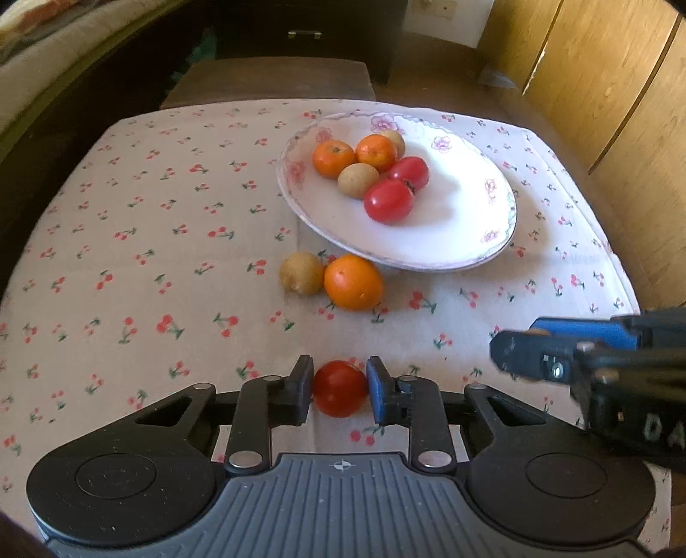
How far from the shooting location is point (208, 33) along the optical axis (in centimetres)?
60.2

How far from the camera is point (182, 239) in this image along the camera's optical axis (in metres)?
0.207

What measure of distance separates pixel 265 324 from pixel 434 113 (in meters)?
0.316

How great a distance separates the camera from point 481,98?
0.962 m

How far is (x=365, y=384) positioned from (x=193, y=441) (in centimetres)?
8.8

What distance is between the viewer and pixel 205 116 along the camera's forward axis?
0.297 metres

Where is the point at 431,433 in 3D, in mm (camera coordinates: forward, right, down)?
(69, 21, 34)

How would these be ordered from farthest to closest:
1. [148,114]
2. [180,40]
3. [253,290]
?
[180,40]
[148,114]
[253,290]

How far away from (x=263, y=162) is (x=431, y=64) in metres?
1.232

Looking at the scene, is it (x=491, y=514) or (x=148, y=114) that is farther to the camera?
(x=148, y=114)

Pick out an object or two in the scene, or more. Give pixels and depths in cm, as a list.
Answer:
- red tomato [340,387]: 13.6 cm
- table [129,258]: 19.3 cm
- white flowered plate [450,241]: 22.7 cm
- small tan fruit [301,274]: 18.3 cm
- orange [353,282]: 17.5 cm

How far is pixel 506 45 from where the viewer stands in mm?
817

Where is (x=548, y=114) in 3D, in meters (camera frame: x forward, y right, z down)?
(0.724, 0.634, -0.542)

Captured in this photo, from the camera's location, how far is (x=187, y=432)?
0.217ft

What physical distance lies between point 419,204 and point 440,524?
0.235m

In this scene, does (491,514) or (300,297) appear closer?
(491,514)

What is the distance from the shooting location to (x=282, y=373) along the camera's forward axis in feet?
0.562

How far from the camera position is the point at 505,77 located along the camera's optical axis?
2.903 ft
